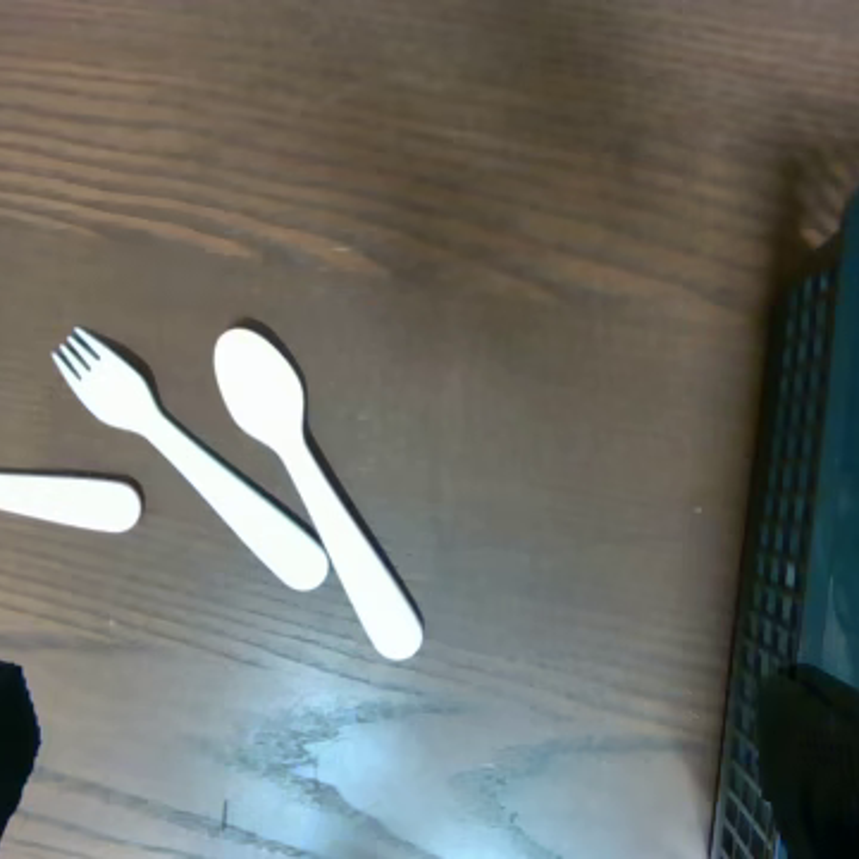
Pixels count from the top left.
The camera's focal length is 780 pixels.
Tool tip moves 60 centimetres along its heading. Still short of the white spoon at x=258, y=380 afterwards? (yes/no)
no
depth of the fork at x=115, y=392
Estimated at 34.8 centimetres.
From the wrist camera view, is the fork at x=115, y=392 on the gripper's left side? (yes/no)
yes
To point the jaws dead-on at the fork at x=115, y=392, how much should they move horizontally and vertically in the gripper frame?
Shift 12.0 centimetres to the left and 6.6 centimetres down.
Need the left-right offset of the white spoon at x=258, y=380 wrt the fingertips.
Close to 5.5 centimetres to the left.
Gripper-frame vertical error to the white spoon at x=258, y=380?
Move the gripper 5.9 centimetres down.
